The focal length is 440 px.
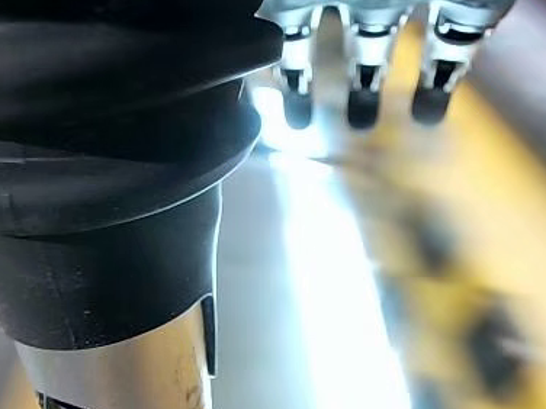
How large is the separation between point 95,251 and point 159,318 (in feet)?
0.056

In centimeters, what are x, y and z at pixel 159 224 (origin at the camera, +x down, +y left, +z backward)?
(0.3, 1.7, -6.8)

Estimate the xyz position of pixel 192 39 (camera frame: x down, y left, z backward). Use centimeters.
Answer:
(-2.0, 1.0, -5.4)

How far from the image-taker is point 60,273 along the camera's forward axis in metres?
0.066

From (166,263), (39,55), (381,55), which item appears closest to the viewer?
(39,55)

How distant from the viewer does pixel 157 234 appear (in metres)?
0.068

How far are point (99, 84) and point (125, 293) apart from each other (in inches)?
1.33

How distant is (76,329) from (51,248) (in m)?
0.015

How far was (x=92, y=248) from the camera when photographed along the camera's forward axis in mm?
64

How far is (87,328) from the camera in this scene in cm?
7.1

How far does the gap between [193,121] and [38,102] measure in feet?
0.063

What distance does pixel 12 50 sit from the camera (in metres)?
0.047

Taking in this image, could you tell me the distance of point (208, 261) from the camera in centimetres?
7.9

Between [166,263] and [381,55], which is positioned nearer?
[166,263]

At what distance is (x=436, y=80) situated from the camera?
17.3 cm

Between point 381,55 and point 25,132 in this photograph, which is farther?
point 381,55

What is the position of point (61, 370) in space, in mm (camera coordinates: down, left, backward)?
(27, 34, -75)

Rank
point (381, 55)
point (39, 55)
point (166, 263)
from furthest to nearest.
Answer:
point (381, 55) > point (166, 263) > point (39, 55)

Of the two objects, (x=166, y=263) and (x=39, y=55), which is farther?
(x=166, y=263)

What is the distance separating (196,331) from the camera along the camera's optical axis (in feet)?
0.271

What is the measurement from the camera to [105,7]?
0.048 m
